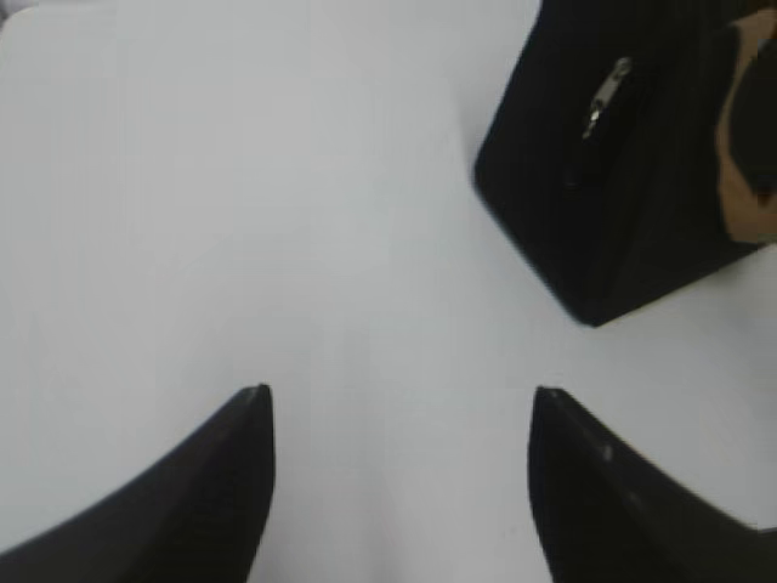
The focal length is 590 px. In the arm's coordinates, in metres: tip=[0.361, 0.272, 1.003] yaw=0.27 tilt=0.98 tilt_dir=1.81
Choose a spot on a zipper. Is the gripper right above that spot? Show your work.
Zipper: at (607, 98)
Where the gripper would land: below the picture
Offset right in the picture ≈ 0.105 m
Offset up in the picture ≈ 0.201 m
Picture right, in the arm's axes = (cos(yaw), sin(yaw)) = (cos(0.27), sin(0.27)) = (0.964, 0.267)
Picture up, in the arm's axes = (-sin(yaw), cos(yaw)) = (-0.267, 0.964)
Move = offset right · picture right + offset up · picture up = 0.105 · (0.964, 0.267) + 0.201 · (-0.267, 0.964) = (0.048, 0.222) m
New position = tip + move = (0.361, 0.272) + (0.048, 0.222) = (0.409, 0.494) m
Distance to move = √(0.048² + 0.222²) = 0.227 m
Lined up (within 0.02 m)? 0.227 ≥ 0.02, so no
